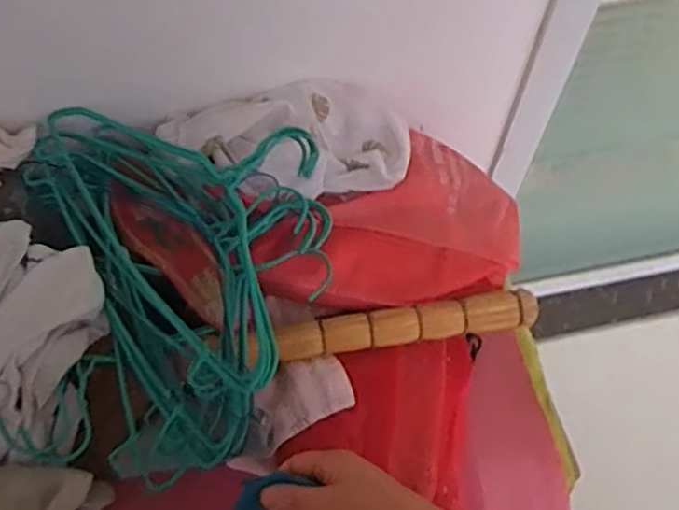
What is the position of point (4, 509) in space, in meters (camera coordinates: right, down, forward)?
(-0.315, 0.239, 0.624)

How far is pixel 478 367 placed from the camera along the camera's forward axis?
86.1 centimetres

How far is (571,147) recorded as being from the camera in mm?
1489

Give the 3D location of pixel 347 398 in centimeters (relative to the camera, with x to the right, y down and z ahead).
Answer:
(0.8, 15.2, 72.1)

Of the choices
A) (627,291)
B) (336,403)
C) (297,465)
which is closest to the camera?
(297,465)

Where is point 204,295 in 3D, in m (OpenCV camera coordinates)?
(-0.154, 0.046, 0.770)

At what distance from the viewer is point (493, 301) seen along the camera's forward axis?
2.533ft

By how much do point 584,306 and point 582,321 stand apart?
0.047 metres

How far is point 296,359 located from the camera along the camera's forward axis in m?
0.741

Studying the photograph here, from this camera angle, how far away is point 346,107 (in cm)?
80.5

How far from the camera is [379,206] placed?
2.562 feet

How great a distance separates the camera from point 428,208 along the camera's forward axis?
794mm

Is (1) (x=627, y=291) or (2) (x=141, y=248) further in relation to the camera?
(1) (x=627, y=291)

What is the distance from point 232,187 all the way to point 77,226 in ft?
0.584

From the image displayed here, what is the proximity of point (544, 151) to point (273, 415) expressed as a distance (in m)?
1.008

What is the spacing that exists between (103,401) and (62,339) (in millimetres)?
102

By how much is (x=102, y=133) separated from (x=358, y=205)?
0.323 meters

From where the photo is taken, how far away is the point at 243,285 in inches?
27.67

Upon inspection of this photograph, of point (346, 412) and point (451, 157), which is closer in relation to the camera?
point (346, 412)

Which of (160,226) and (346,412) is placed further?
(160,226)

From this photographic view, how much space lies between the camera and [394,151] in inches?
31.25

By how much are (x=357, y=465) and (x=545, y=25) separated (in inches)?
23.39

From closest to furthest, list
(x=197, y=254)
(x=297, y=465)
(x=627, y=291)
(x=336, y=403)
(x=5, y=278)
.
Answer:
(x=297, y=465) → (x=5, y=278) → (x=336, y=403) → (x=197, y=254) → (x=627, y=291)
